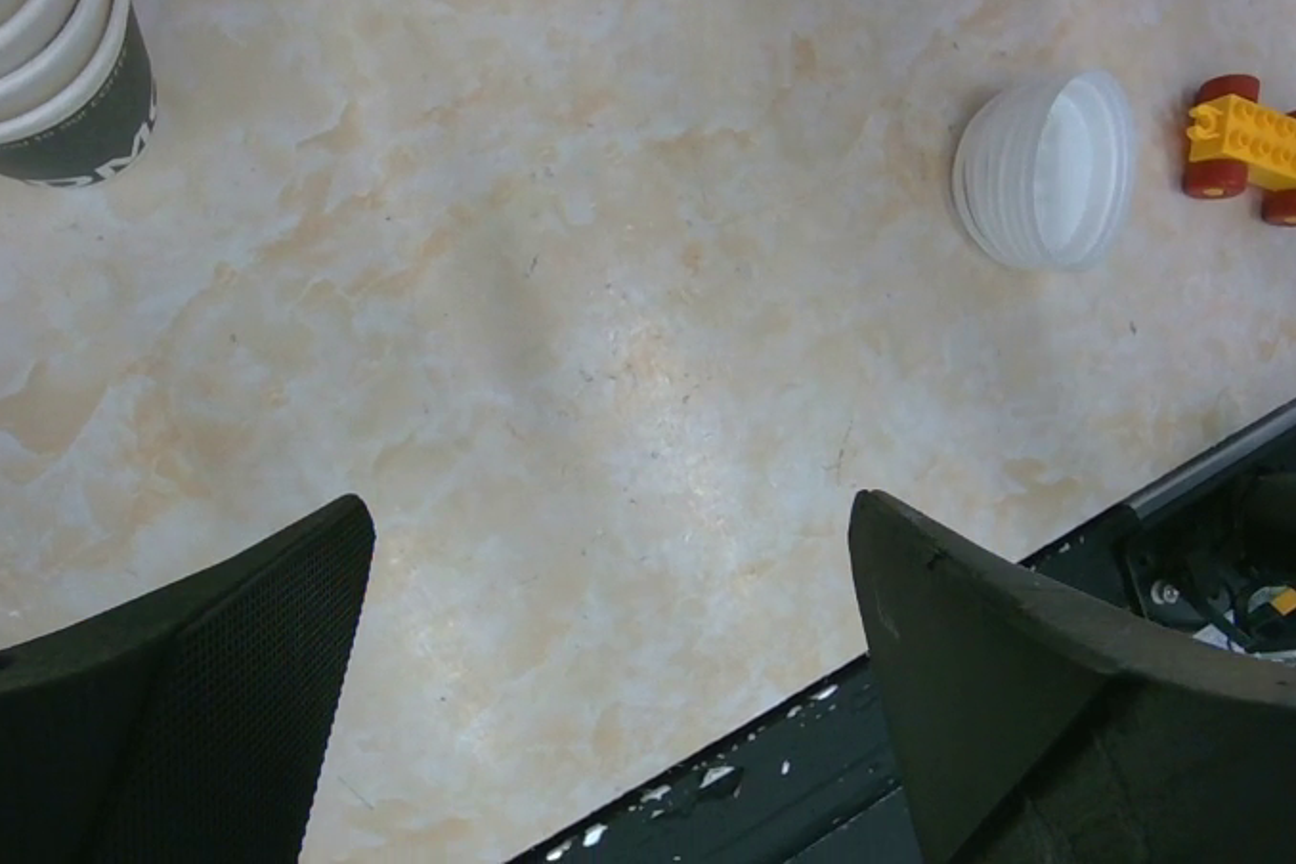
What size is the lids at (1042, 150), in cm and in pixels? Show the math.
Real size ~ 8.4 cm
Opposite edges: (1042, 81), (1042, 268)
Size in pixels = 268 - 81 = 187 px
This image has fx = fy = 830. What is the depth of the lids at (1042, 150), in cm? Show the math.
Depth = focal length * real size / size in pixels = 830 * 8.4 / 187 = 37.3 cm
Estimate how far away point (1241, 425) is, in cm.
47.7
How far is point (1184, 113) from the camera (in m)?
0.460
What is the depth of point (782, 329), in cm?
38.6
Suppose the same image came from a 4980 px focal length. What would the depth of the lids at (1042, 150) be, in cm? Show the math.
Depth = focal length * real size / size in pixels = 4980 * 8.4 / 187 = 223.7 cm
